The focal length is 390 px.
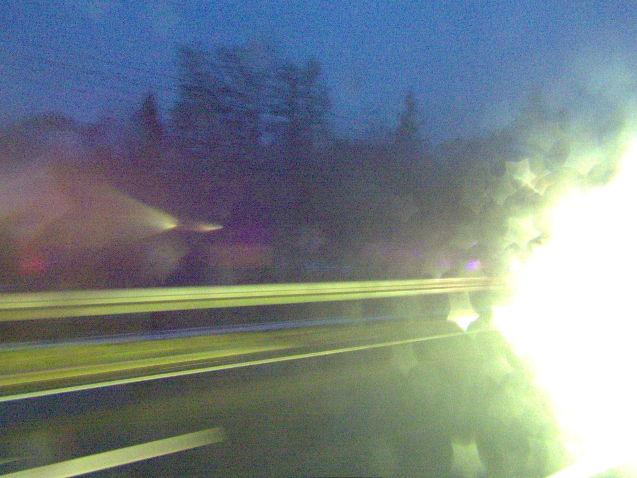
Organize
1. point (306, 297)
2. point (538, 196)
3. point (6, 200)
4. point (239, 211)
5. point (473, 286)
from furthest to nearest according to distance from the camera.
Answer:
point (538, 196) > point (6, 200) > point (239, 211) > point (473, 286) > point (306, 297)

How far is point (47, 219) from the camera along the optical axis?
40.1 metres

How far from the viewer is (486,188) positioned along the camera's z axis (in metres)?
38.3

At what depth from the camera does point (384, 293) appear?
7.03 meters

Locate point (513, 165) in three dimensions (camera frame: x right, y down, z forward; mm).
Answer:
(24458, -8862, 47519)

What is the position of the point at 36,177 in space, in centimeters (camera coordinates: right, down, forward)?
(-2575, -541, 3803)

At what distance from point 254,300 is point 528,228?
40.6 metres

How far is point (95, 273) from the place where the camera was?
137 ft

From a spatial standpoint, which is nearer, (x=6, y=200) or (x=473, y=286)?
(x=473, y=286)

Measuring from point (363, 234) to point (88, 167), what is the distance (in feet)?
92.5

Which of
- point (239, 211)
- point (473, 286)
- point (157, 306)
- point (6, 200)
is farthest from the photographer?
point (6, 200)

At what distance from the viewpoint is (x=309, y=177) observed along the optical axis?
4405 cm

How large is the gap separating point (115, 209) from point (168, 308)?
143 ft

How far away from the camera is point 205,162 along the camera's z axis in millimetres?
34304

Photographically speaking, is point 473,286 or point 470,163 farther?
point 470,163

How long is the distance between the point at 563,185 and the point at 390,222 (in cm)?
1837

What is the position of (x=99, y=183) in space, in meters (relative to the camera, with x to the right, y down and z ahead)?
(-22.57, -5.52, 42.46)

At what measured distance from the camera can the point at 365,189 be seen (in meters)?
41.9

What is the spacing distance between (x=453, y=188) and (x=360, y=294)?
1369 inches

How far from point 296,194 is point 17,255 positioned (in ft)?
86.9

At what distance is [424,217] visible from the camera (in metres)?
48.5

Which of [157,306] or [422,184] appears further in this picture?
[422,184]

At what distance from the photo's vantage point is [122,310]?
518 centimetres
